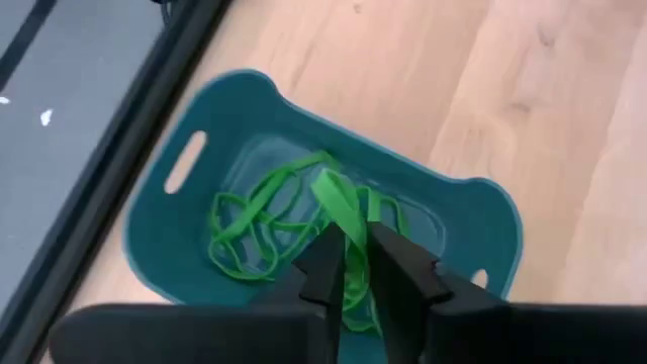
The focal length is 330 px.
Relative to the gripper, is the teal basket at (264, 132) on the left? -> yes
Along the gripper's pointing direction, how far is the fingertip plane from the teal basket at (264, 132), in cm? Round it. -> The teal basket at (264, 132): 9 cm.
